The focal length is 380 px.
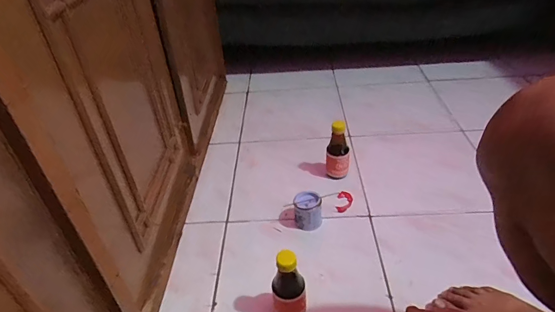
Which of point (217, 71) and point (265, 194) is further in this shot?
point (217, 71)

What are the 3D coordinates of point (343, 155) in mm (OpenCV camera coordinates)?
(152, -1, 879)

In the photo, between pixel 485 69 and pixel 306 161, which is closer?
pixel 306 161

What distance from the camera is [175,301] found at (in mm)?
668

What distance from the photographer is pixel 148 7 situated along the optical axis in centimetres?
76.5

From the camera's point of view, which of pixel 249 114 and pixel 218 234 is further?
pixel 249 114

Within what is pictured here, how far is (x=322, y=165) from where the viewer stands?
0.928 m

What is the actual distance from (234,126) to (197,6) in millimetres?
403

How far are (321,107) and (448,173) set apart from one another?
506 millimetres

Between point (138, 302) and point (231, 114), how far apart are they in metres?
0.767

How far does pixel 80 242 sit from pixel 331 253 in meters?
0.456

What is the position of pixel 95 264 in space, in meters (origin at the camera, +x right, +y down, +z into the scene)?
(-0.225, 0.134, 0.470)

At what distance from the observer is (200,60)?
1317 mm

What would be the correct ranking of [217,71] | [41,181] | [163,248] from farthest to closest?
[217,71], [163,248], [41,181]

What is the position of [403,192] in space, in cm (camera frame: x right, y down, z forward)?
(27.9, 8.1, 84.6)

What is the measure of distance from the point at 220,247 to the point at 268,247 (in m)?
0.100

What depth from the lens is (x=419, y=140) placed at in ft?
3.380

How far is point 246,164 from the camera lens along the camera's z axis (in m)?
0.983

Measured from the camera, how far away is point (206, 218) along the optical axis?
2.840ft

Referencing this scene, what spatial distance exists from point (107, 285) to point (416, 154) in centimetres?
75.2

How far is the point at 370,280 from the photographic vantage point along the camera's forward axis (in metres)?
0.682

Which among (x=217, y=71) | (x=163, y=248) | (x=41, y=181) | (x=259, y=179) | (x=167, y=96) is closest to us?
(x=41, y=181)

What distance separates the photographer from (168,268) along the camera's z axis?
0.714 meters
